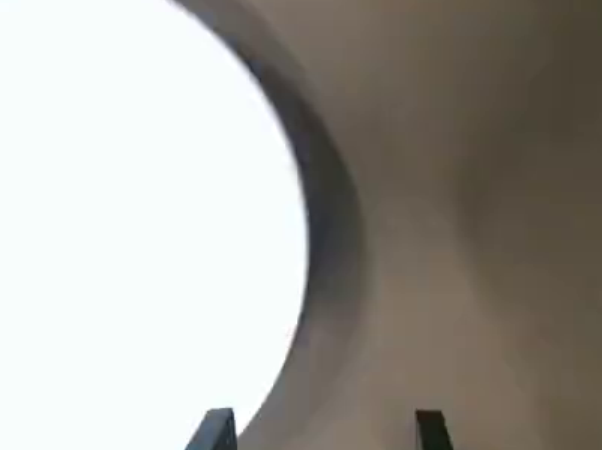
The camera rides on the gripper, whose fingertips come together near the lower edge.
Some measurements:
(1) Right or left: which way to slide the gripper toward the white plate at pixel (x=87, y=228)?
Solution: left
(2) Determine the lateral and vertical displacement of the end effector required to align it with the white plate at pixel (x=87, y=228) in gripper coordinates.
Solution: left by 0.083 m, then up by 0.050 m
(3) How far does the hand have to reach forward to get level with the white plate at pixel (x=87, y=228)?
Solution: 0.045 m
